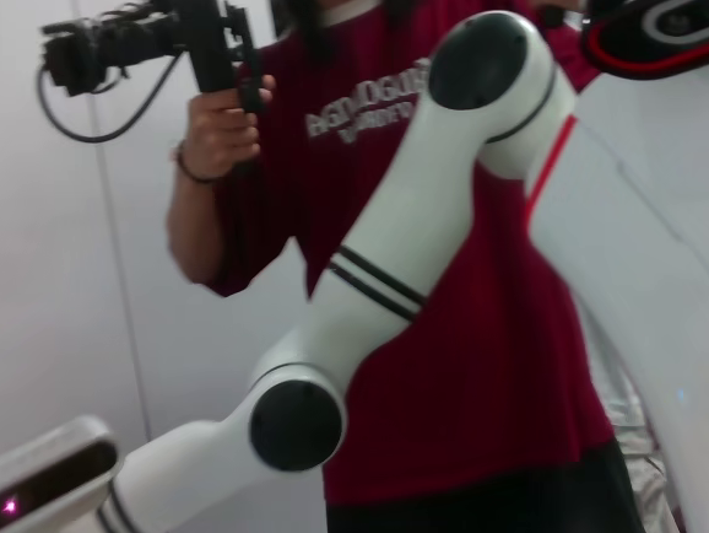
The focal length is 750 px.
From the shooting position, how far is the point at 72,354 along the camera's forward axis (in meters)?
1.272

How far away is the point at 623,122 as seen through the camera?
0.352m

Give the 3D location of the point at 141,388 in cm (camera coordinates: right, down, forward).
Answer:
(-37.1, 21.3, 131.3)

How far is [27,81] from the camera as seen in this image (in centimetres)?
130.0

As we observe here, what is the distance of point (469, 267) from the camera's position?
3.025 ft

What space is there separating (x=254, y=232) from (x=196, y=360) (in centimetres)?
43.1

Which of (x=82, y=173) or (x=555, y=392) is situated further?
(x=82, y=173)

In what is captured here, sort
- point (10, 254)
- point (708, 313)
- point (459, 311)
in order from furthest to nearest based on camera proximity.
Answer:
point (10, 254), point (459, 311), point (708, 313)

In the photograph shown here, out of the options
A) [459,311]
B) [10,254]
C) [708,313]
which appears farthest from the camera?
[10,254]

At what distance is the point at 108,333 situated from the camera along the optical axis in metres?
1.304

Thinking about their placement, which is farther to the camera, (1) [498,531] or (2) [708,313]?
(1) [498,531]

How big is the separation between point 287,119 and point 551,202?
2.173ft

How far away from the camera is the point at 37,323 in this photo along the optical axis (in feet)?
4.112

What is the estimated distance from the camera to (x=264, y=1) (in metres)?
1.465

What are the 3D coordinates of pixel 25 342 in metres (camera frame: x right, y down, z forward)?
(-0.539, 0.124, 1.239)

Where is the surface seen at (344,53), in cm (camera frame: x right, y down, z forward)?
(-1.4, -27.7, 97.5)

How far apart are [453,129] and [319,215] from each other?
1.740 feet

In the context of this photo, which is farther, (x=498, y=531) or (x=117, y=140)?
(x=117, y=140)

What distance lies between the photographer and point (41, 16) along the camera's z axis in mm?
1325

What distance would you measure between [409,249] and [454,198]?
0.160 ft

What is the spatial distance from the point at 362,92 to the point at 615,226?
2.121 feet

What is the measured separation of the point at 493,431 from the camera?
0.942 meters

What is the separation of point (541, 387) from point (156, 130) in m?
0.846
